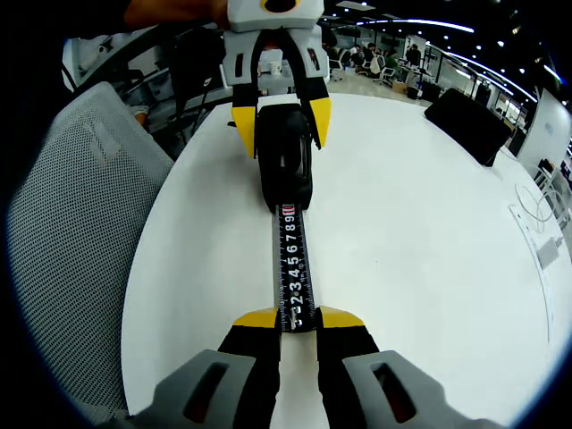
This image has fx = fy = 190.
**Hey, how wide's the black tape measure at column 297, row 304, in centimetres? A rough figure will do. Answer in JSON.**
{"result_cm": 2}

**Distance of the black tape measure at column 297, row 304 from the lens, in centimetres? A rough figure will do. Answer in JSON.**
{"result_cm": 12}

